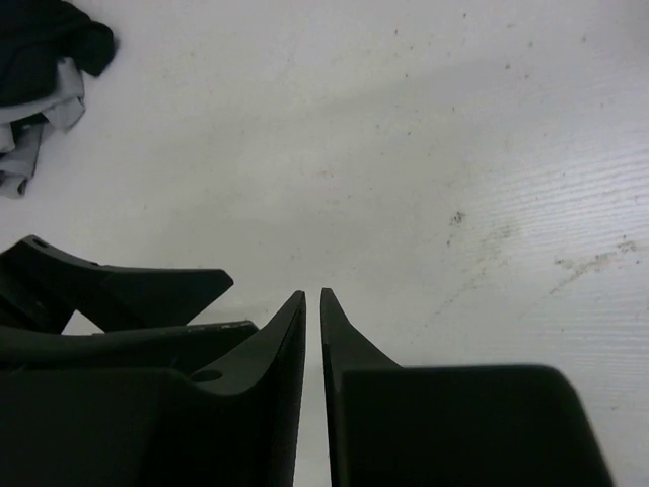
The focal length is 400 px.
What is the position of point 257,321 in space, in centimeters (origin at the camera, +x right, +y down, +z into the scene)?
(-6.0, 6.4, 34.7)

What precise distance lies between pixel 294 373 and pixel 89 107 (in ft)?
1.807

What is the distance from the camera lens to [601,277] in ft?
0.764

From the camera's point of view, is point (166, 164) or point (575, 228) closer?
point (575, 228)

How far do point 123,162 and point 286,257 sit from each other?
26.4 centimetres

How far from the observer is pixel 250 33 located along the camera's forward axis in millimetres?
392

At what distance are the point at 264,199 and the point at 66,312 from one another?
181 mm

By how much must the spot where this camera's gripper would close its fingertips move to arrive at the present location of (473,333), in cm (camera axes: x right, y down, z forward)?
(10.2, 3.8, 11.4)

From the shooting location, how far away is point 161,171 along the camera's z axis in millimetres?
431

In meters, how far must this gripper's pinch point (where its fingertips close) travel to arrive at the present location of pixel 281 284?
0.194

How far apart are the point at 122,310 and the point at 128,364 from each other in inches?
3.94

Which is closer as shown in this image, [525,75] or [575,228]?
[575,228]

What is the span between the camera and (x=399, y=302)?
11.39 inches

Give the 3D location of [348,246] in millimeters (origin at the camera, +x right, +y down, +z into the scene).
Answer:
(17, -1, 314)

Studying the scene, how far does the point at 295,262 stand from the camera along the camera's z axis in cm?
33.5

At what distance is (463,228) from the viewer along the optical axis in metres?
0.274

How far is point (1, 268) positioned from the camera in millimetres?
205

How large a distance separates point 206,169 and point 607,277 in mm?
344

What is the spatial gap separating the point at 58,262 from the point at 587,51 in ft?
1.134

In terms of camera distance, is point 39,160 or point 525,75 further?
point 39,160

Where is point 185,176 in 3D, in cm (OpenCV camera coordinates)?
(-14.6, -7.4, 41.3)

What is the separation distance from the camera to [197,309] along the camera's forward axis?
10.15 inches

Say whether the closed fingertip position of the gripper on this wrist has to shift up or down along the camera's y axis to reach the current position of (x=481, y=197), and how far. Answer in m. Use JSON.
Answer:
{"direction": "up", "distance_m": 0.053}

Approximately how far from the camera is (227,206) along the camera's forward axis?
1.243 feet

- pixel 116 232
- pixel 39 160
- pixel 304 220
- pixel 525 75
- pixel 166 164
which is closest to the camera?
pixel 525 75

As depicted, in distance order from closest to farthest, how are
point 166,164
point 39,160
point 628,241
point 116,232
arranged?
point 628,241
point 166,164
point 116,232
point 39,160

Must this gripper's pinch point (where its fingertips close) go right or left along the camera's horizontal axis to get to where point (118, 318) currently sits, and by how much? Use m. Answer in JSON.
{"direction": "left", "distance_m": 0.122}
